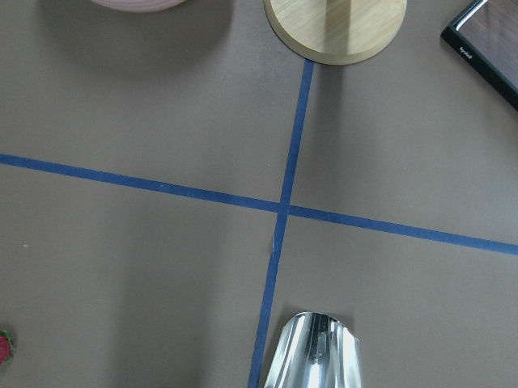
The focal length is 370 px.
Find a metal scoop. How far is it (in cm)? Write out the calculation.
Position in the image: (317, 352)
Edge pixels: (276, 350), (358, 350)
Span in the image = 358 - 276 = 82 px
Actual span ≈ 7.7 cm
Depth = focal length * actual span / span in the image = 370 * 7.7 / 82 = 34.7 cm
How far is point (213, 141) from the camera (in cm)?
37.7
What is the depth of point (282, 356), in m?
0.345
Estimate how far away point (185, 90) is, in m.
0.382
